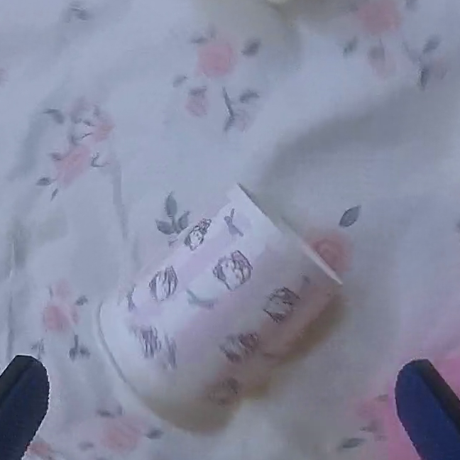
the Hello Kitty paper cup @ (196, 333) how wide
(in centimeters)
5 cm
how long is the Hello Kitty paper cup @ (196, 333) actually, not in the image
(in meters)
0.07 m
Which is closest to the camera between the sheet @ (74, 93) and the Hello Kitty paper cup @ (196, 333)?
the Hello Kitty paper cup
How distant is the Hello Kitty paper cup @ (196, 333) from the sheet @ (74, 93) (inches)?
6 in
